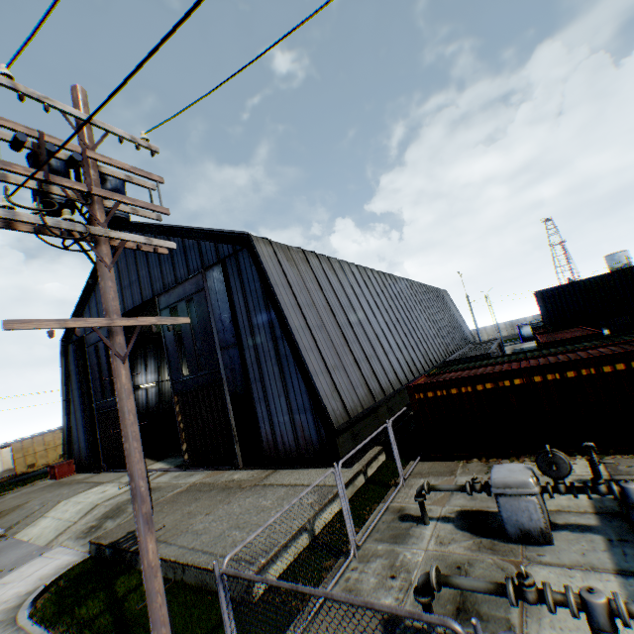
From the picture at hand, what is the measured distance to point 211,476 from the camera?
15.7m

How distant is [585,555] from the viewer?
6141 millimetres

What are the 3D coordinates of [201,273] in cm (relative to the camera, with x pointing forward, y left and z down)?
(1730, 630, -235)

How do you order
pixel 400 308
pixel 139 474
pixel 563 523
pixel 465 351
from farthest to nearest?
1. pixel 400 308
2. pixel 465 351
3. pixel 563 523
4. pixel 139 474

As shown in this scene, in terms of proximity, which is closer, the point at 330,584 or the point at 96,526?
the point at 330,584

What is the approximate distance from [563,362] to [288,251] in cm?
1294

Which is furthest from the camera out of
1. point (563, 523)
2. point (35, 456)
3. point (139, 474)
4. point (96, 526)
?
point (35, 456)

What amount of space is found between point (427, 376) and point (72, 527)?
57.7ft

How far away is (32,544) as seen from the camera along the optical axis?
1435cm

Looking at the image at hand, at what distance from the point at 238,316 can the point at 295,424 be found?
6009mm

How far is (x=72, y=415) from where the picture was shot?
2692 cm

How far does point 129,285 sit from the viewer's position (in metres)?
21.7

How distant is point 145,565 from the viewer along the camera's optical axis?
412 cm

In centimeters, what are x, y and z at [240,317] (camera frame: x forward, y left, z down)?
(1599, 387, 2)

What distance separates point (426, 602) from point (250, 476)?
35.5 feet

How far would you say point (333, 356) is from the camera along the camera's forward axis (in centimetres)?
1552

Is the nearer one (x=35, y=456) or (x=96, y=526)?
(x=96, y=526)

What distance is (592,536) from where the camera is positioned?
6578 millimetres

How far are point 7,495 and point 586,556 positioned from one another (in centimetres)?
3402

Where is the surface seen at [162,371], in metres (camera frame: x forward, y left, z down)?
(34.72, 16.87, 6.02)

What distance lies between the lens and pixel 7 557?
1354 cm

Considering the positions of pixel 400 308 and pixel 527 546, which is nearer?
pixel 527 546

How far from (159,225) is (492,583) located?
2095cm
